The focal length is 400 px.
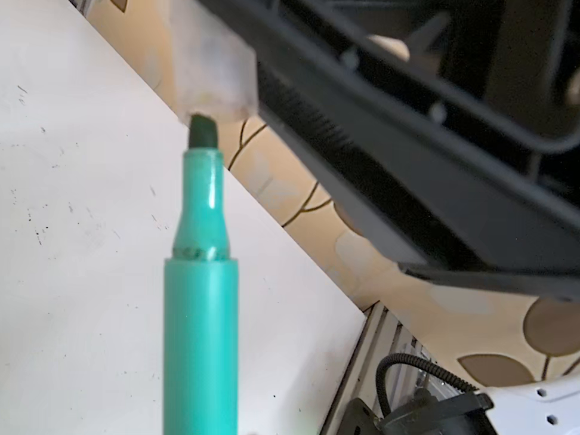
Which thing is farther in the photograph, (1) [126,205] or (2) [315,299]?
(2) [315,299]

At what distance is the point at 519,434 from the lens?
12.40 inches

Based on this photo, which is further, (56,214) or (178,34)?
(56,214)

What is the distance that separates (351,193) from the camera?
0.09m

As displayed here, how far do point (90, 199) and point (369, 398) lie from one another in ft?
1.29

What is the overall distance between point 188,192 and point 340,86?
3.1cm

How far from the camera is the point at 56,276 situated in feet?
1.05

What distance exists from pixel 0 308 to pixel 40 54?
1.254 ft

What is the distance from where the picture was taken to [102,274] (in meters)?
0.35

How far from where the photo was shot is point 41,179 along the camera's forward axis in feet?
1.23

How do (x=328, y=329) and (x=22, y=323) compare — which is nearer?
(x=22, y=323)

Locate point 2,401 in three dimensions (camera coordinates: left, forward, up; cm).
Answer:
(19.8, 23.3, -11.9)

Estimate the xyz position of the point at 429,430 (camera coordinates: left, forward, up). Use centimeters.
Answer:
(-10.0, 31.7, -14.9)

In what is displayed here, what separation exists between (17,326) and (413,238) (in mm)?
304

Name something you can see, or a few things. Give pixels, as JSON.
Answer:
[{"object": "green marker", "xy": [199, 328]}, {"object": "clear whitish cap", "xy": [210, 73]}]

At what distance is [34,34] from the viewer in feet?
1.72

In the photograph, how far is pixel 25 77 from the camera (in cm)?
45.5

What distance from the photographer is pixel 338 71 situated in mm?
68
